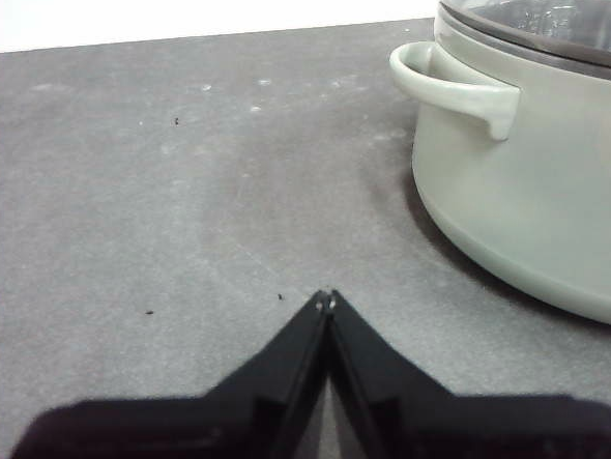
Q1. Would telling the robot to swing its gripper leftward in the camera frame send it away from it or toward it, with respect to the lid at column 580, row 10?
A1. Away from it

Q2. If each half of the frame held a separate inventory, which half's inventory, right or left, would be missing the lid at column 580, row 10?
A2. Left

